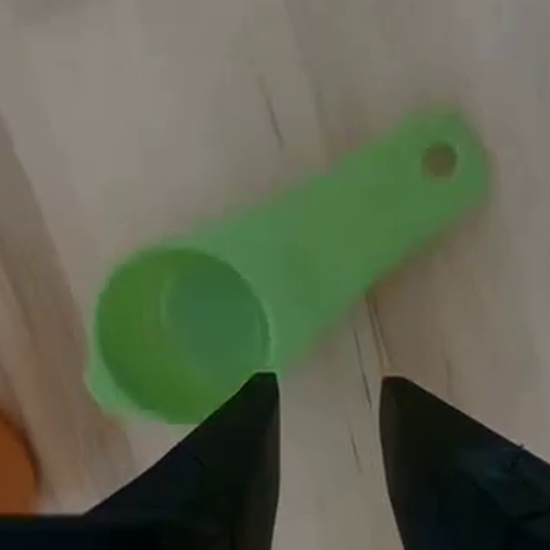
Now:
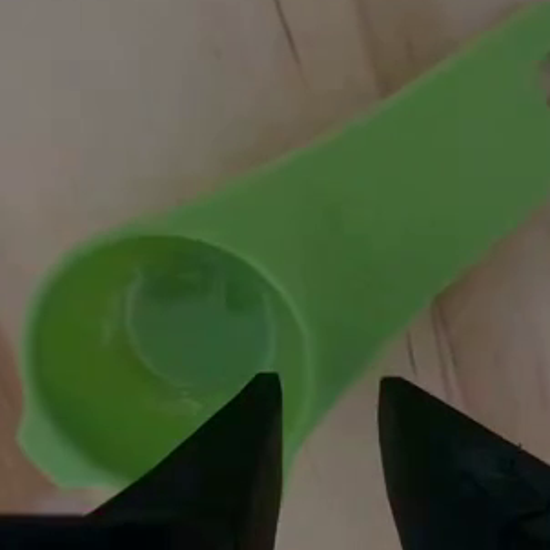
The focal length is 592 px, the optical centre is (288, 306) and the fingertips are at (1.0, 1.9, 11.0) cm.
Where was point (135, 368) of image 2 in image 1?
[164, 339]
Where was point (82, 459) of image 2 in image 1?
[123, 392]
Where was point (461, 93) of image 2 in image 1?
[374, 161]
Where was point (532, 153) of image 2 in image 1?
[423, 204]
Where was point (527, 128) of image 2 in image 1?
[419, 187]
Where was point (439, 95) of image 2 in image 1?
[359, 162]
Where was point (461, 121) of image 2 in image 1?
[373, 179]
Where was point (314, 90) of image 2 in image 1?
[287, 151]
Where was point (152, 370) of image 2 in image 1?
[175, 342]
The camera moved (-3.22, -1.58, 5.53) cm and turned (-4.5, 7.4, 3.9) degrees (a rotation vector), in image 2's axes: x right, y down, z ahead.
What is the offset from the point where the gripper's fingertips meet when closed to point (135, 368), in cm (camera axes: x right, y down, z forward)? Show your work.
Same point in image 1: (164, 339)
Lens distortion: small
Without the rotation = (164, 339) rotated by (4.5, -7.4, -3.9) degrees = (83, 304)
Parallax in y = 304 - 368 = -64 px
Pixels from centre = 304 - 306 = -2 px
Depth = (focal length * move down - pixels from centre * move ahead) / parallax = (592 * (-1.58) - (-2) * 5.53) / (-64) = (-935.36 - (-11.06)) / (-64) = -924.3 / (-64) = 14.4 cm
Right of the camera = (x - centre x) * depth / focal length = (135 - 288) * 14.4 / 592 = -3.7 cm
Down from the camera = (y - centre y) * depth / focal length = (368 - 306) * 14.4 / 592 = 1.5 cm
Offset = (right, down, depth) - fingertips = (-3.7, 1.5, 14.4) - (1.0, 1.9, 11.0) = (-4.7, -0.4, 3.4) cm
Between the fingers? no
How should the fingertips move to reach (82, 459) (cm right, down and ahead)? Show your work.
Same point in image 1: (123, 392)
Lens distortion: small
Without the rotation = (123, 392) rotated by (4.5, -7.4, -3.9) degrees = (44, 362)
Parallax in y = 362 - 459 = -97 px
Pixels from centre = 362 - 306 = 56 px
Depth = (focal length * move down - pixels from centre * move ahead) / parallax = (592 * (-1.58) - 56 * 5.53) / (-97) = (-935.36 - 309.68) / (-97) = -1245.04 / (-97) = 12.8 cm
Right of the camera = (x - centre x) * depth / focal length = (82 - 288) * 12.8 / 592 = -4.5 cm
Down from the camera = (y - centre y) * depth / focal length = (459 - 306) * 12.8 / 592 = 3.3 cm
Offset = (right, down, depth) - fingertips = (-4.5, 3.3, 12.8) - (1.0, 1.9, 11.0) = (-5.5, 1.4, 1.8) cm
Between the fingers? no
